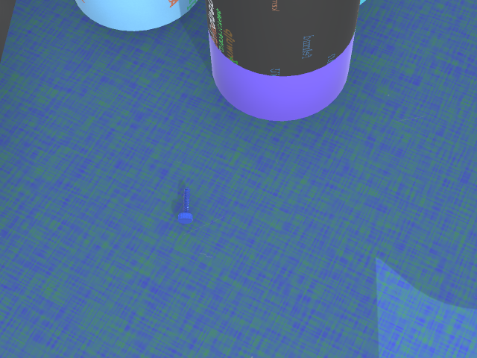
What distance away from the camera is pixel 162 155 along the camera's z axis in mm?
395

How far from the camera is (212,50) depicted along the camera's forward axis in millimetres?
389

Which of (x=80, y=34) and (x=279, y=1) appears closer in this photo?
(x=279, y=1)

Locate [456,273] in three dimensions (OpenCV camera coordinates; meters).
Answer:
(0.103, 0.045, 0.360)

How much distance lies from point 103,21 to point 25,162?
0.304 feet

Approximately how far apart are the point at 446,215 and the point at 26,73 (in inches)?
9.40

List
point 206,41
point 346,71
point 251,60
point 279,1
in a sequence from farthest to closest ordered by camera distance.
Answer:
1. point 206,41
2. point 346,71
3. point 251,60
4. point 279,1

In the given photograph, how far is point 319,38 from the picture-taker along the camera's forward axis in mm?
348

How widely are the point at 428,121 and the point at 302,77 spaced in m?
0.08

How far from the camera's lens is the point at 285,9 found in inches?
12.82

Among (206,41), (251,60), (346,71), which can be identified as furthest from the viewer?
(206,41)

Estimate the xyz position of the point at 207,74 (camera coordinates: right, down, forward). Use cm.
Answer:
(-1.7, -5.8, 41.9)

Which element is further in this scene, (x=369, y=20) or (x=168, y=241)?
(x=369, y=20)

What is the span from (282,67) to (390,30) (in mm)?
100

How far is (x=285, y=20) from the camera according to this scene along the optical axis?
0.33 meters

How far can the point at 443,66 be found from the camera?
41.8 cm

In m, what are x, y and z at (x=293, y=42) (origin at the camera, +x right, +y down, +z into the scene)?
(0.025, -0.062, 0.346)

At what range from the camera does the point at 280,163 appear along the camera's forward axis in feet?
1.28

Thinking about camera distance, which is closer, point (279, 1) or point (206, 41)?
point (279, 1)

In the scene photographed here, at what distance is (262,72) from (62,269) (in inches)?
5.34

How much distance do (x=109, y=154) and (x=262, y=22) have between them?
0.11 m

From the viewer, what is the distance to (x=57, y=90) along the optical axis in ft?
1.37

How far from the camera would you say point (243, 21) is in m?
0.34
